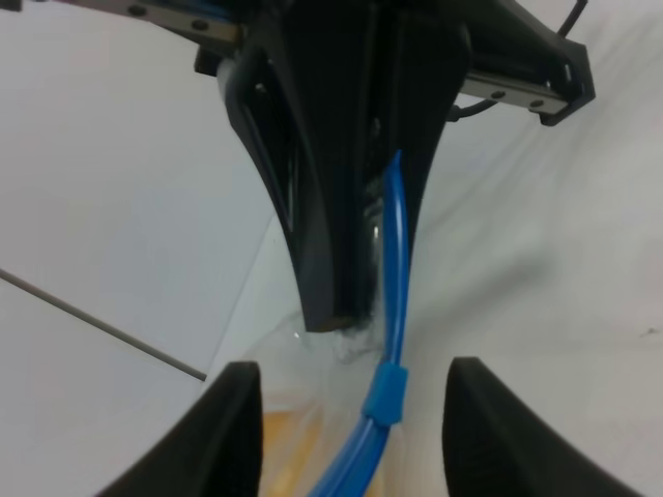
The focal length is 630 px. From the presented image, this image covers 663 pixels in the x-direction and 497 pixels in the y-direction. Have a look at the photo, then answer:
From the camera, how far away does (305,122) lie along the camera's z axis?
0.137 meters

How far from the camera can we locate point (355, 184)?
0.139 meters

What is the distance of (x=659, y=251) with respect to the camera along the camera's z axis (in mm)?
231

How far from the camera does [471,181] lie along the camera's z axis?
357mm

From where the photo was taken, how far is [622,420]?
208 millimetres

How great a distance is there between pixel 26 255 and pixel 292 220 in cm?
39.5

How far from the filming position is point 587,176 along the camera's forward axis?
0.925 feet

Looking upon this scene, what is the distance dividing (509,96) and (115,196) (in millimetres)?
398

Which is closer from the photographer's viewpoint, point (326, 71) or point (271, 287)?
point (326, 71)

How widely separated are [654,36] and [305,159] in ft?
0.753

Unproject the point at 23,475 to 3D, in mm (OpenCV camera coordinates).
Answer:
(-231, 174, 478)

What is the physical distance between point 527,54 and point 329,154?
0.076 m

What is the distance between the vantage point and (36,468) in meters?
0.481

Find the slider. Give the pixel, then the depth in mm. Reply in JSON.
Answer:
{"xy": [385, 393], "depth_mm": 110}

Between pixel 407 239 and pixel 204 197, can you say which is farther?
pixel 204 197

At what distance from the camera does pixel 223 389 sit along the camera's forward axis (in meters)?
0.101

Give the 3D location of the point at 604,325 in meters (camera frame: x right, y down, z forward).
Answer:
(0.100, 0.030, 0.233)

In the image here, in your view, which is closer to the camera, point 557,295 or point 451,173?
point 557,295
